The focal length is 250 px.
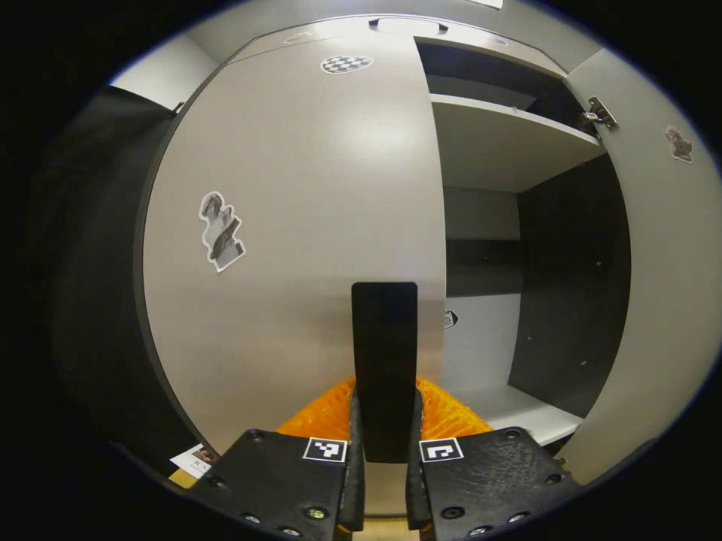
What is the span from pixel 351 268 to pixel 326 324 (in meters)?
0.04

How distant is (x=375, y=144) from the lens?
0.488ft

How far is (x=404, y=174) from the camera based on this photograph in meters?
0.15

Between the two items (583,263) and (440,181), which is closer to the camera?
(440,181)

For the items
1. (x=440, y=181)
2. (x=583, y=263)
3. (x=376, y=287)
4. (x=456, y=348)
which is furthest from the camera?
(x=456, y=348)

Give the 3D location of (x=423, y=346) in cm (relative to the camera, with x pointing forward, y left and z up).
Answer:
(14.9, -4.1, -5.8)

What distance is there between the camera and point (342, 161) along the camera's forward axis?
0.492 feet

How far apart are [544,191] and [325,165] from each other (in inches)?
14.62

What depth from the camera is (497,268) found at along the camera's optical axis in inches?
16.17

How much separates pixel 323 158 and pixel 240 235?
0.08 m

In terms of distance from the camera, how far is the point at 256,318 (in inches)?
6.08

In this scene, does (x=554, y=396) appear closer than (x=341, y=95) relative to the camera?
No

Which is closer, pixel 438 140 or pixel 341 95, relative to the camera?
pixel 341 95

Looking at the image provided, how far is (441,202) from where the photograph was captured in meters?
0.15

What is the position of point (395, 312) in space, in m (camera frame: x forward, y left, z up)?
(0.109, -0.016, -0.022)

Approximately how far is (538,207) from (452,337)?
32.2 cm

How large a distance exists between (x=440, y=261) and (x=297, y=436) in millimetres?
135

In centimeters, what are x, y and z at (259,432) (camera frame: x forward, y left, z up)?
(6.5, 4.0, -6.8)

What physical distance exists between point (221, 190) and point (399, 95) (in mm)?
165

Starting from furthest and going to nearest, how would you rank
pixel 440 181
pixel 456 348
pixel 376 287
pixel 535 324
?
1. pixel 456 348
2. pixel 535 324
3. pixel 440 181
4. pixel 376 287

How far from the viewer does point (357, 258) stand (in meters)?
0.15

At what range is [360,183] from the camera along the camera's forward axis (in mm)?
150

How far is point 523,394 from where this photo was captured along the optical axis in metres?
0.33
